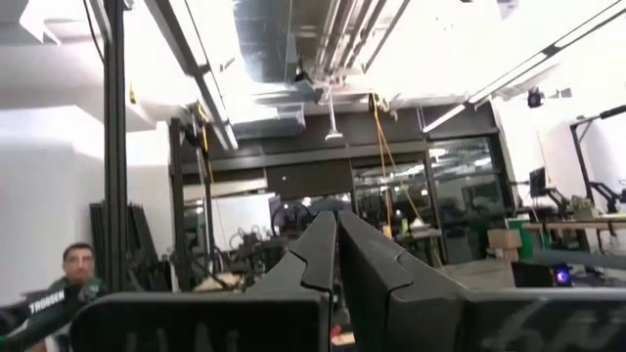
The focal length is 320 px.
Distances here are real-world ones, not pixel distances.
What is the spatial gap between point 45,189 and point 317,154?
2.889 metres

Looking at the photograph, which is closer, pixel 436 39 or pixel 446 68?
pixel 436 39

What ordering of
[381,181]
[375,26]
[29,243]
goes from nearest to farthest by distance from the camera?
[29,243], [375,26], [381,181]

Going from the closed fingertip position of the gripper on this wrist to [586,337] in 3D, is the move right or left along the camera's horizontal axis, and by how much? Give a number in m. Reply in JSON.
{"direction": "right", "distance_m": 0.021}

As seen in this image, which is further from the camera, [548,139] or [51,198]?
[548,139]

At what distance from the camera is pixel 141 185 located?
9.562 ft

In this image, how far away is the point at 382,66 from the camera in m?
3.587

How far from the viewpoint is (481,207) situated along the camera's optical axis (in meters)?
4.305

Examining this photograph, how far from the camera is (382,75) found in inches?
147.31

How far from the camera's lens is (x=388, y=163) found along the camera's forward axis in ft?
14.277

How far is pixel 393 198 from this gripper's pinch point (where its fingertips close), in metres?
4.230

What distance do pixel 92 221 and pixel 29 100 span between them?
0.932 meters

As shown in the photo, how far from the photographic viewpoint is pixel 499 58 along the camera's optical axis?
3.580m

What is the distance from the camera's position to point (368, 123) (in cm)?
448.6

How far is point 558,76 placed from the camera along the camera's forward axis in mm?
3774

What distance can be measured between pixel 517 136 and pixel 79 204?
4851 mm

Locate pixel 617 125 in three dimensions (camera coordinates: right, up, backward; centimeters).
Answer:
(318.9, 50.2, -326.8)

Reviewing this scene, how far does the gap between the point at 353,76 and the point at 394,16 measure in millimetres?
893

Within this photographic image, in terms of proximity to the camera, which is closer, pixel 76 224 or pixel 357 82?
pixel 76 224

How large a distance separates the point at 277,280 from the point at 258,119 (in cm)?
388.4

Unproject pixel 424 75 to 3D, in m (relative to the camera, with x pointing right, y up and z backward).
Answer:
(1.380, 1.186, -3.821)

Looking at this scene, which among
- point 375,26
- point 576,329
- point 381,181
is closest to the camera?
point 576,329

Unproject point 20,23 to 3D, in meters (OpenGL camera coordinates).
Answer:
(-1.736, 0.897, -1.887)

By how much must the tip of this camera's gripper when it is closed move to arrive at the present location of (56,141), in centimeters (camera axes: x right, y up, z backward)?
(-180.2, 24.9, -210.7)

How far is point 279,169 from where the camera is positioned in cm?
414.6

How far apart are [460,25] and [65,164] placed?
11.694 feet

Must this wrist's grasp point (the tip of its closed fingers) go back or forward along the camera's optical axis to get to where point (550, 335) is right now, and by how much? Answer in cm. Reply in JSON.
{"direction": "back", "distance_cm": 7.3}
